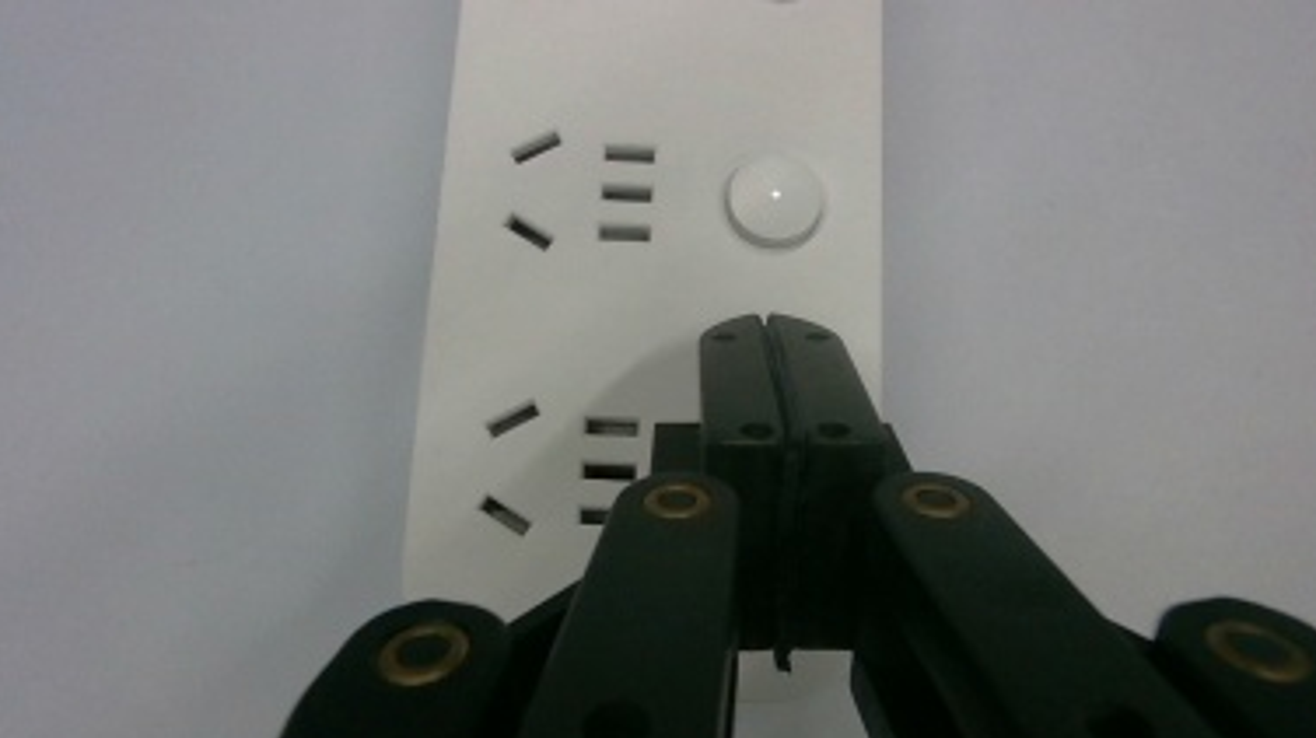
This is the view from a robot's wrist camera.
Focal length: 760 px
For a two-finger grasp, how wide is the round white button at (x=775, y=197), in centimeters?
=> 1.5 centimeters
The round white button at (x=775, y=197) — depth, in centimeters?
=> 11.9 centimeters
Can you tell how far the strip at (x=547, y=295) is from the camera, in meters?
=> 0.117 meters
